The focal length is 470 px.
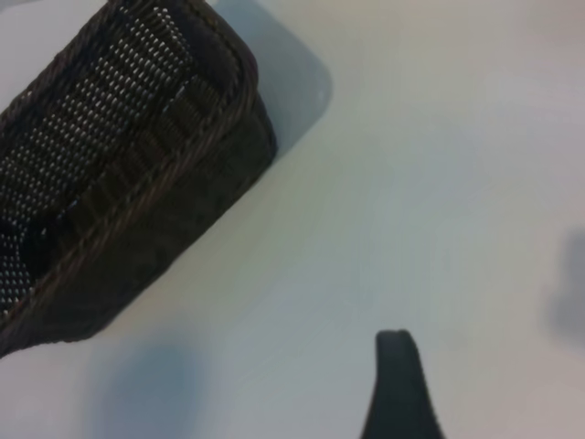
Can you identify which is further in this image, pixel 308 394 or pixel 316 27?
pixel 316 27

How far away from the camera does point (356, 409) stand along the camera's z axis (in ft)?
0.921

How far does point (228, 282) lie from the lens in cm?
36.3

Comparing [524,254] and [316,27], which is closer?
[524,254]

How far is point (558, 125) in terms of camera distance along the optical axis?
0.310m

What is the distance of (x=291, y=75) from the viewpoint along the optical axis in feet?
1.372

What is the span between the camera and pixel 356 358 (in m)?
0.295

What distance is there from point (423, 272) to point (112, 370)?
0.810 feet

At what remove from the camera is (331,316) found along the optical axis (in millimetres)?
315

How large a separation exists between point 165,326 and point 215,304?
0.146ft

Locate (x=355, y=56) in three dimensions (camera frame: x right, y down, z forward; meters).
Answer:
(0.050, -0.129, 0.398)

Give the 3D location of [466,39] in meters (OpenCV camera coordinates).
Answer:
(0.132, -0.131, 0.364)

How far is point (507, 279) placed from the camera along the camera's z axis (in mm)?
281

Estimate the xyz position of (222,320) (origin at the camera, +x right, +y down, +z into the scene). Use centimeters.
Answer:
(-5.4, 8.3, 34.9)

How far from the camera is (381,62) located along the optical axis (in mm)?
385

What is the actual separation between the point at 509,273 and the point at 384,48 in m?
0.210

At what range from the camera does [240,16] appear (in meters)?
0.471

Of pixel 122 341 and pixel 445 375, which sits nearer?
pixel 445 375

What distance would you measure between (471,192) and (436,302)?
7.9 cm

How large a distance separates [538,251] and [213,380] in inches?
8.94

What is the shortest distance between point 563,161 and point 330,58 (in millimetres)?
203
